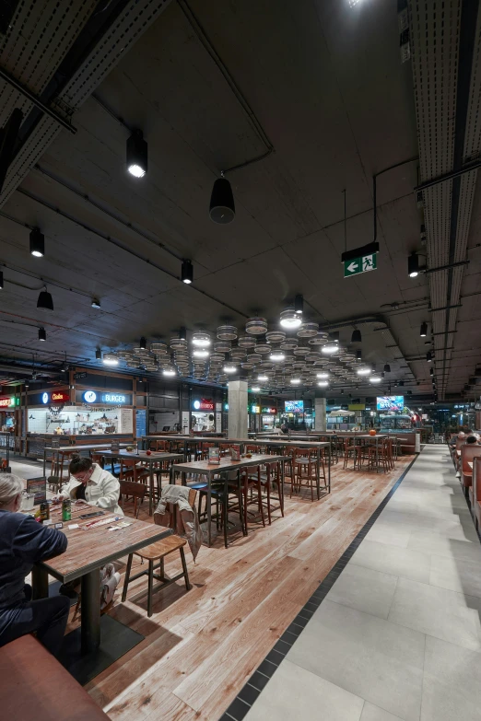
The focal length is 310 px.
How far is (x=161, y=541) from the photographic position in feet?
9.59

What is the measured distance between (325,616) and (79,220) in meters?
4.55

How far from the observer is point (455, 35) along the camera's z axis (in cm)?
165

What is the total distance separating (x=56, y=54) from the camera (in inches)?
65.8

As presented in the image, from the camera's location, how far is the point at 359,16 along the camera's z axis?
1.70m

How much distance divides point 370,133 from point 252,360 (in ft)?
18.1

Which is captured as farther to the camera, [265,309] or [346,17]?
[265,309]

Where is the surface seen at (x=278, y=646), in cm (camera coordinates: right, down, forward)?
(27, 203, 219)

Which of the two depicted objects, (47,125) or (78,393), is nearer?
(47,125)

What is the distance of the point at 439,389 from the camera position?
1884cm

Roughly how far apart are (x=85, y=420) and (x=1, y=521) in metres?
15.7

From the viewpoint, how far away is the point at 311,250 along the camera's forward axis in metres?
4.06

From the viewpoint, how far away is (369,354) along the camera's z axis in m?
10.6

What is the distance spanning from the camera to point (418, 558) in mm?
3633

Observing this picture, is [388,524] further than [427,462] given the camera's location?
No

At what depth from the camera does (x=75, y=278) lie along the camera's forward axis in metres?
4.93

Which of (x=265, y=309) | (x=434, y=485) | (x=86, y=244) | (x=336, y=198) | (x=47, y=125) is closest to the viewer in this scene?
(x=47, y=125)

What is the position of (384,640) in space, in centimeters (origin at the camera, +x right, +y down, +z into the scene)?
(106, 207, 228)

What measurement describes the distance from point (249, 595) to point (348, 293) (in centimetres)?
467

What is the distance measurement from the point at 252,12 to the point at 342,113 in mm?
874

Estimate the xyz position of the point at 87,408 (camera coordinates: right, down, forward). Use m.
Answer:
(-7.64, 2.38, 15.37)

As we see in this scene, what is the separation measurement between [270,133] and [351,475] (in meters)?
9.25

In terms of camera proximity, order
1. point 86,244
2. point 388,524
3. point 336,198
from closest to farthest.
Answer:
point 336,198
point 86,244
point 388,524
